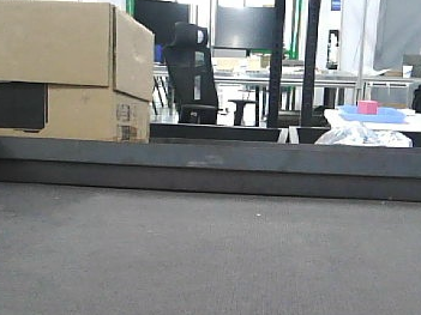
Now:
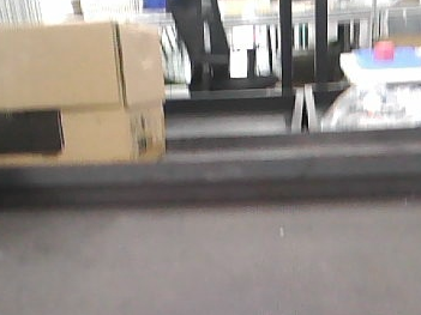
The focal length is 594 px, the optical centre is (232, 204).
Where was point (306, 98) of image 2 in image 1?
[290, 133]
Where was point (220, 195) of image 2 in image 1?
[199, 184]
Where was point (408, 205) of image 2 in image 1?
[385, 205]
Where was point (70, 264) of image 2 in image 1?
[39, 223]
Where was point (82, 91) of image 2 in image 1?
[72, 68]
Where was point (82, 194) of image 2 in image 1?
[59, 172]
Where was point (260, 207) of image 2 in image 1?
[239, 197]
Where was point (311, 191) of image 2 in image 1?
[290, 186]
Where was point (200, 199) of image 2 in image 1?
[179, 186]
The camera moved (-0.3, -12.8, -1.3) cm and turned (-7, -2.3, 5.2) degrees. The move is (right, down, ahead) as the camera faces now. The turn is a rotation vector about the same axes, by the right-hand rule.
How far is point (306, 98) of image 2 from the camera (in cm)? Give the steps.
Match in image 1: (290, 133)
Lens distortion: small
Without the rotation = (290, 133) rotated by (7, 2.3, -5.2) degrees = (306, 51)
Disparity in y = 51 - 98 = -47 px
Pixels from centre = 51 - 204 = -153 px
Depth = (focal length × move down - pixels from centre × move ahead) / disparity = (594 × (-12.8) - (-153) × (-1.3)) / (-47) = (-7603.2 - 198.9) / (-47) = -7802.1 / (-47) = 166.0 cm
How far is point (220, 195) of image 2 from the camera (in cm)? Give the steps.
Match in image 1: (199, 184)
Lens distortion: small
Without the rotation = (199, 184) rotated by (7, 2.3, -5.2) degrees = (218, 113)
Disparity in y = 113 - 195 = -82 px
Pixels from centre = 113 - 204 = -91 px
Depth = (focal length × move down - pixels from centre × move ahead) / disparity = (594 × (-12.8) - (-91) × (-1.3)) / (-82) = (-7603.2 - 118.3) / (-82) = -7721.5 / (-82) = 94.2 cm
